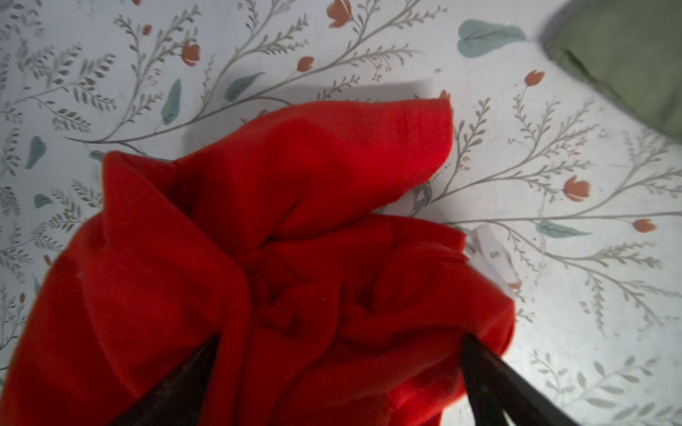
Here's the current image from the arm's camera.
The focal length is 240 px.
Compute the depth of pixel column 336, row 98 in camera coordinates. Round it. Reply in plain English.
Roughly 14 centimeters from the viewpoint.

Say whether pixel column 163, row 367 is located less than 4 centimeters from the camera that shot this.
No

Tell me how far into the scene pixel column 59, row 199 sits, measured from the camera. Round it. Reply in plain English.
Pixel column 59, row 199 sits about 20 centimeters away.

Estimate the camera's range to pixel column 543, row 21. Round it. Reply in plain English.
It's 12 centimeters away.

How far does the camera sit from pixel column 249, row 356? Round it. Reply in plain English.
Pixel column 249, row 356 sits about 8 centimeters away.

Tell me the distance from the viewpoint to pixel column 187, row 219. Round it. Reply in plain English.
Close to 9 centimeters.

